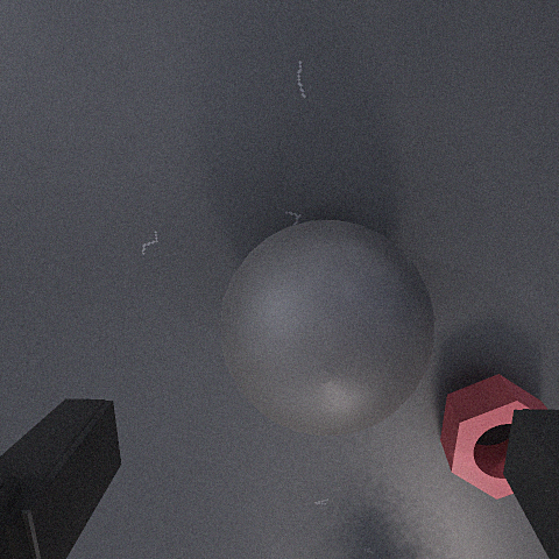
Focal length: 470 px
How far apart sideways are the gripper tips and the nut, and in what direction (cm)? A rough figure will do. Right: 5 centimeters.
In the wrist camera image, what side-to-side and up-down translation aligns the tool tip with the ball (cm)? A rough figure will do. Right: 0 centimeters, then up: 2 centimeters.
Determine whether the point at <113, 240> is within 20 centimeters of the end-effector fingertips. Yes.
From the wrist camera view, is the point at <347, 193> on the gripper's left side? No.
How big is the sideways gap from the hand to the point at <210, 390>, and which way (cm)? A rough figure will do. Left: 4 centimeters.
For this image, determine the depth of the nut. [cm] A rough figure will do. 15 centimeters.
on the wrist cam picture how far up or down is the point at <347, 193> from where the fingers aim
[cm] A rough figure will do. Up: 4 centimeters.
